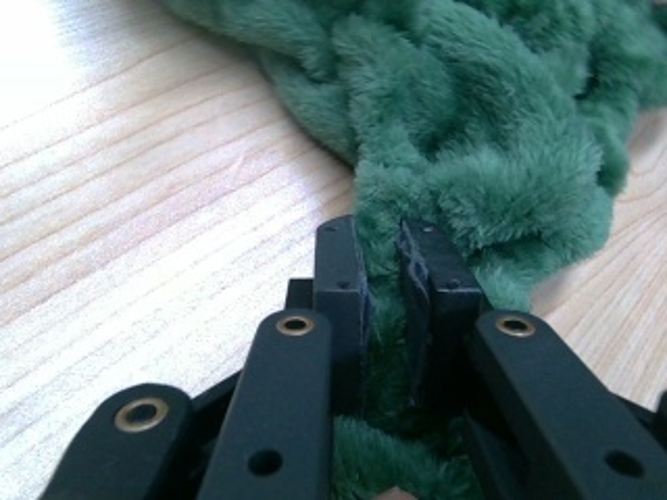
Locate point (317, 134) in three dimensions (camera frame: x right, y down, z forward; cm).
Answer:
(-0.4, -3.1, 12.3)

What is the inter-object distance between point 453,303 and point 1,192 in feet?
0.324

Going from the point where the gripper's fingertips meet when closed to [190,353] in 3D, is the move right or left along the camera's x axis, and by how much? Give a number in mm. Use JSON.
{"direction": "left", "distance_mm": 39}

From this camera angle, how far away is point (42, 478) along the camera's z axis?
7.7 cm

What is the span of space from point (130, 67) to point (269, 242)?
0.216 ft

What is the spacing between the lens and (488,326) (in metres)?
0.071

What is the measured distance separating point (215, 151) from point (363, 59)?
0.158 feet

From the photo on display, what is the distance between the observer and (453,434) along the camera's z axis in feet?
0.266

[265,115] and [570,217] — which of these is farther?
[265,115]

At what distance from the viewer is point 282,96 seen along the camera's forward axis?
133 mm

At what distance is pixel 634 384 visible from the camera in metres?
0.123

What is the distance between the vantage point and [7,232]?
0.311ft

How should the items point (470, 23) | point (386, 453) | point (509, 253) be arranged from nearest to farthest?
point (386, 453) → point (509, 253) → point (470, 23)

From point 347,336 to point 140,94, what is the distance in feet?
0.301

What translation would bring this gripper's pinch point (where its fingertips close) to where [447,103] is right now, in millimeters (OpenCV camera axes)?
(21, -47, 11)

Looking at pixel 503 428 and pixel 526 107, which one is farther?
pixel 526 107

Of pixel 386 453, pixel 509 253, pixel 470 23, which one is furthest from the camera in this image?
pixel 470 23

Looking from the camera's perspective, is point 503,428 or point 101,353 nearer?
point 503,428

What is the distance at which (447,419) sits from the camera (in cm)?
8.2

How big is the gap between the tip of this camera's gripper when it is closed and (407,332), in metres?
0.028

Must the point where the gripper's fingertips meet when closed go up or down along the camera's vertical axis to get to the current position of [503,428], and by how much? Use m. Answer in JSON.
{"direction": "down", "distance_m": 0.020}

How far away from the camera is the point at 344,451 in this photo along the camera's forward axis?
0.254ft

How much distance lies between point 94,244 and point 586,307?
13.2 cm

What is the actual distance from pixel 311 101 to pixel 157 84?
0.044 metres

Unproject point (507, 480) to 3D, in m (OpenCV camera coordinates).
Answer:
(0.023, 0.031, 0.060)

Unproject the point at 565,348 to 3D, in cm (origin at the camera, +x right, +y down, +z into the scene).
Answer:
(3.4, 1.4, 6.6)

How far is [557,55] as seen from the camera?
13.6 cm
